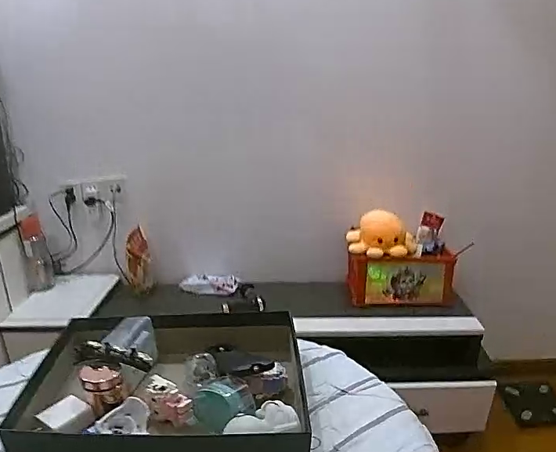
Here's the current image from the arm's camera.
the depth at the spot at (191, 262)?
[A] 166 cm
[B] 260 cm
A
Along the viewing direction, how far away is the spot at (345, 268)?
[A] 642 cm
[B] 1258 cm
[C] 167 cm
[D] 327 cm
C
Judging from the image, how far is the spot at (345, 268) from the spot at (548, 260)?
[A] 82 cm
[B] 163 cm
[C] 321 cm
A
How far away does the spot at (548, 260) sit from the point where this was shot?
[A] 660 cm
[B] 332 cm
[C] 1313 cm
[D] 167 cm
D
